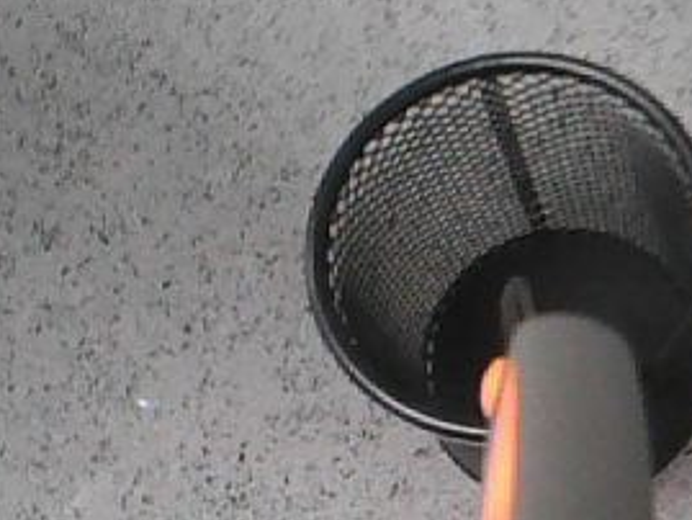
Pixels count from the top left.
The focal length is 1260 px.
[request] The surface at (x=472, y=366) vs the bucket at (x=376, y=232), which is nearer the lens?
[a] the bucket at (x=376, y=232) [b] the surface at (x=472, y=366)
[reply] a
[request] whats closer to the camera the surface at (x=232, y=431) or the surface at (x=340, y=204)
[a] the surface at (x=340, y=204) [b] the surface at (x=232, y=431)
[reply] a
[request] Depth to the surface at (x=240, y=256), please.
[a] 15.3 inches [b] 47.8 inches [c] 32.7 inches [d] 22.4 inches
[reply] a
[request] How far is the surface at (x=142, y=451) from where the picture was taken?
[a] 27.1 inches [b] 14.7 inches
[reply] b
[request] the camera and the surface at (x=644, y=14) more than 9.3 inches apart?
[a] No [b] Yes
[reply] b
